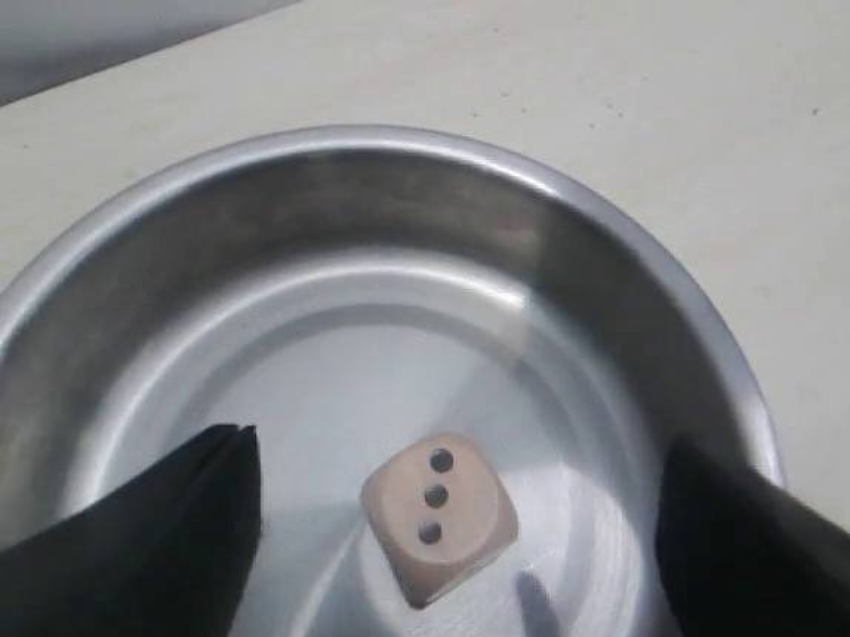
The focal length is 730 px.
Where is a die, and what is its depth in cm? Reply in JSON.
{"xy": [439, 507], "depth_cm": 16.5}
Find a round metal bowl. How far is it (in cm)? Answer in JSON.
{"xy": [353, 292], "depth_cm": 22.0}
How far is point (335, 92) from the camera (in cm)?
26.1
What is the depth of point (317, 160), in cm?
19.5
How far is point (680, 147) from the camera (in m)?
0.261
